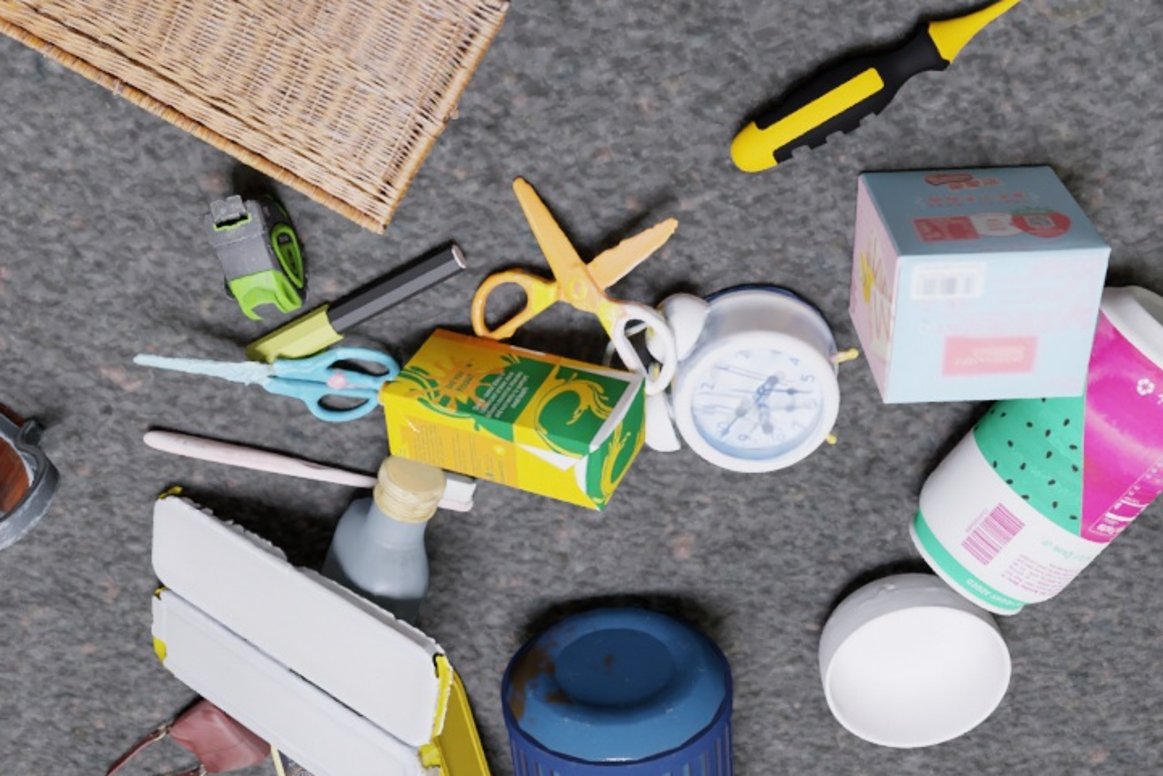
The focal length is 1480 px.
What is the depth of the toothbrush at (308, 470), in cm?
80.3
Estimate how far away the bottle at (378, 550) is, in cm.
79.6
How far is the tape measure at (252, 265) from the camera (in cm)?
70.9
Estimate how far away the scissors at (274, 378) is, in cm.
75.3
